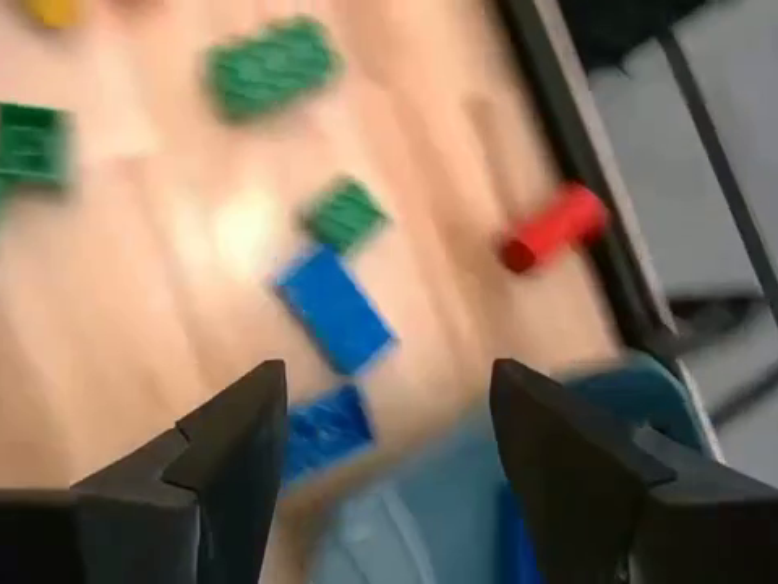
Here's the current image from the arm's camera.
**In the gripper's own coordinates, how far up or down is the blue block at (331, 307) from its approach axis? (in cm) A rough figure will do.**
It's 4 centimeters down.

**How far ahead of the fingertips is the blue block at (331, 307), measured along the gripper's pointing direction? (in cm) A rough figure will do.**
Around 15 centimeters to go.

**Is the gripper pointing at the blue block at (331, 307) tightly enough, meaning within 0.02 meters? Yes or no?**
no

